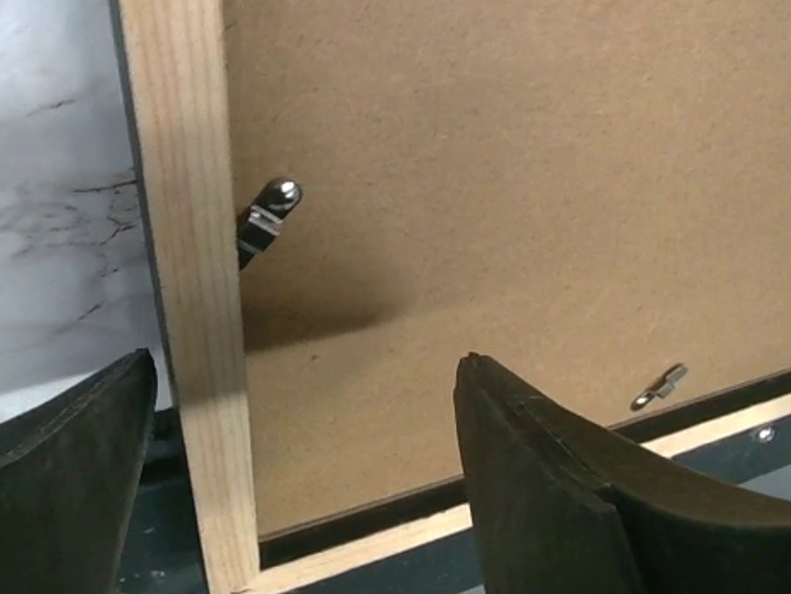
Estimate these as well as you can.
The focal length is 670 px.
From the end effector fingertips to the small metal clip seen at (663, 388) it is 0.156 metres.
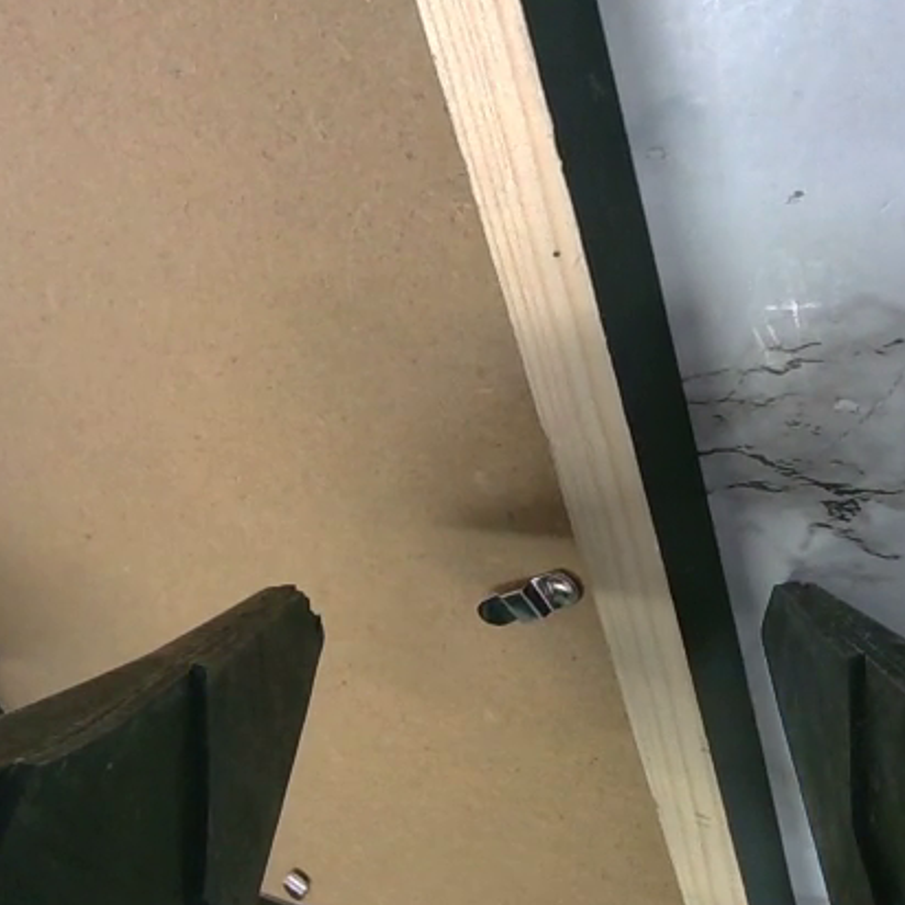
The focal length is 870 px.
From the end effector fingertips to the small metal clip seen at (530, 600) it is 0.021 metres.
